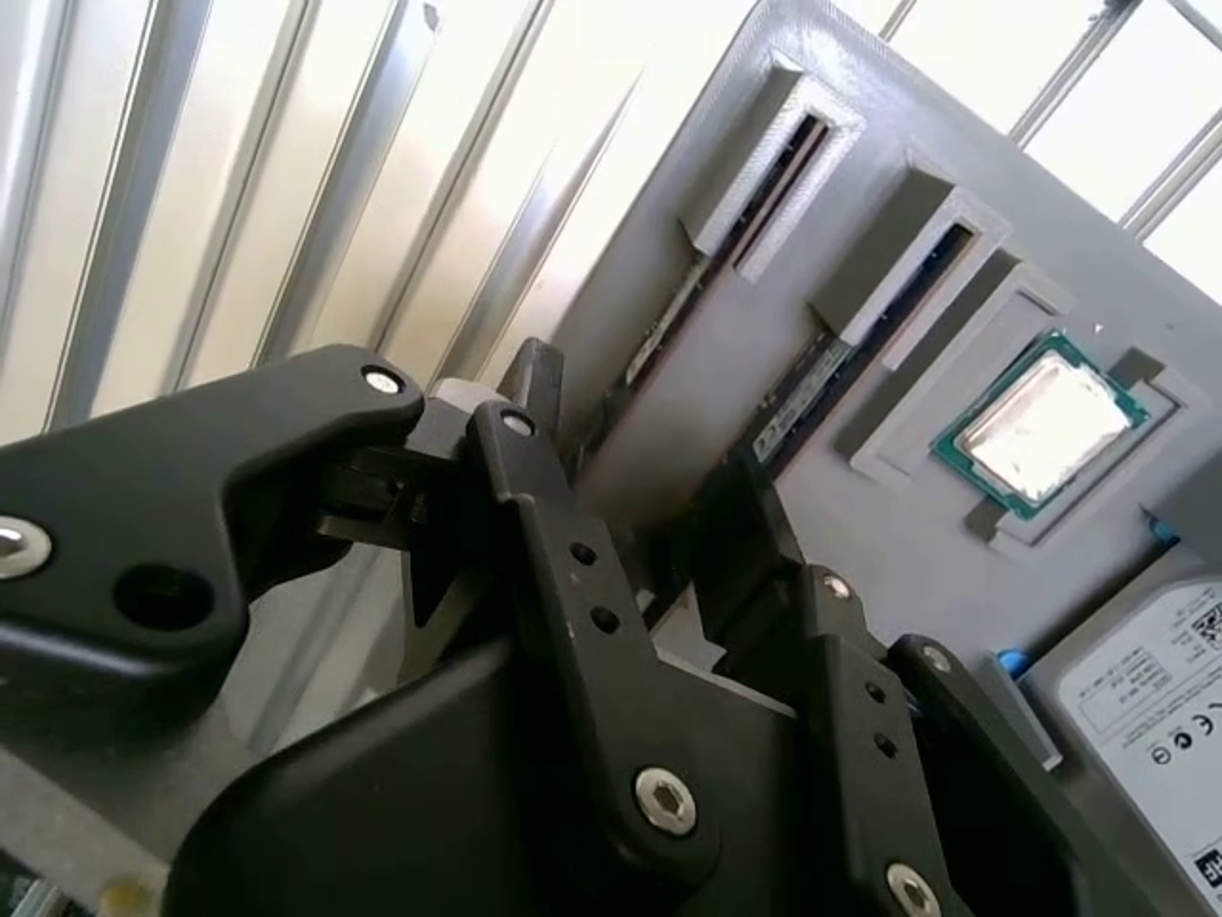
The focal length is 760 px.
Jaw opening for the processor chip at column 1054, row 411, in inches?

1.4

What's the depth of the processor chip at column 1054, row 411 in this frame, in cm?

17.4

